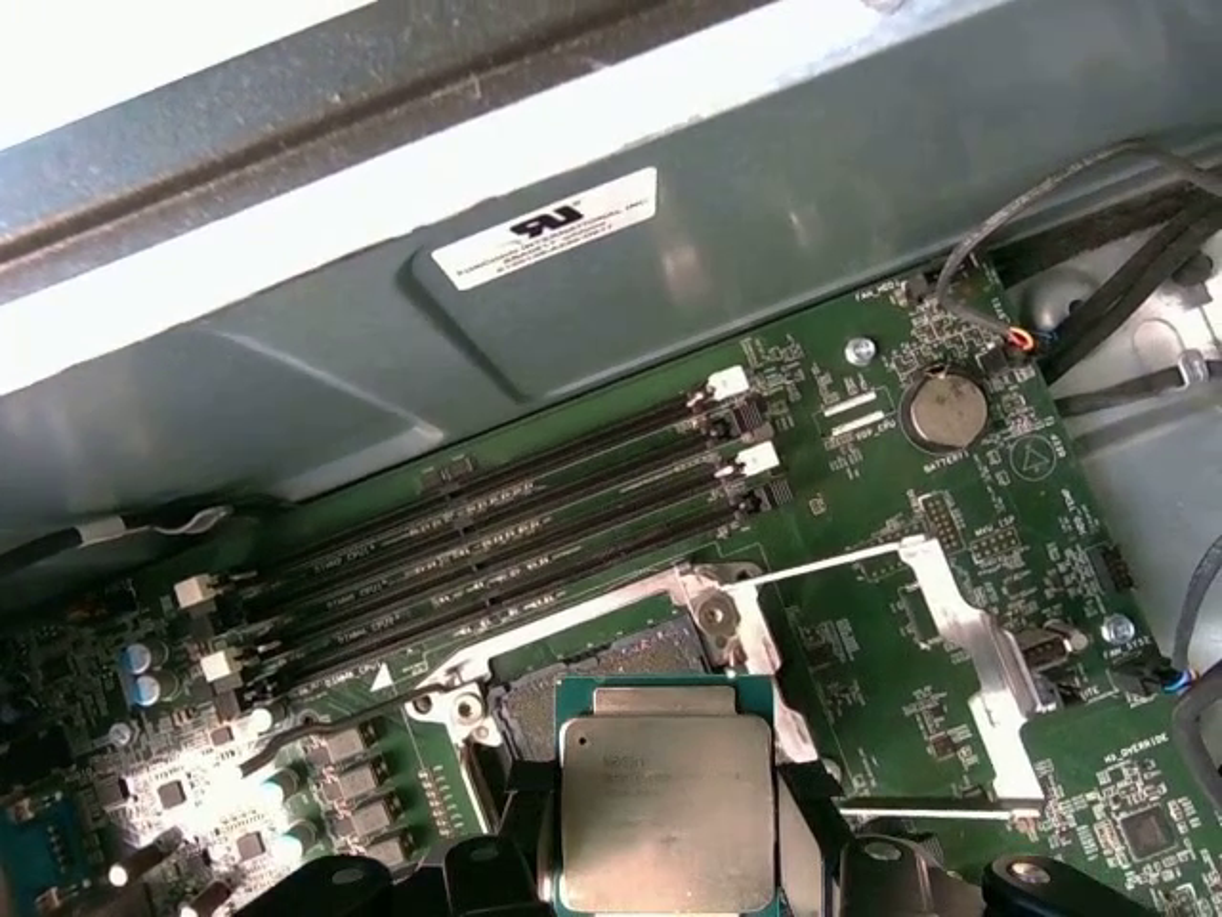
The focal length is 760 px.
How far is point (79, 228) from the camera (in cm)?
6.1
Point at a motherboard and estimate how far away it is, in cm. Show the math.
Position in the image: (837, 505)
Edge pixels: (90, 595), (1130, 594)
Apparent size = √((1130 − 90)² + (595 − 594)²) = 1040 px
Physical size ≈ 28.6 cm
Distance from the camera = focal length × physical size ÷ apparent size = 760 × 28.6 ÷ 1040 = 20.9 cm
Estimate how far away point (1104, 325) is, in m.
0.212
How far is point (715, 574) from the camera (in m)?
0.199
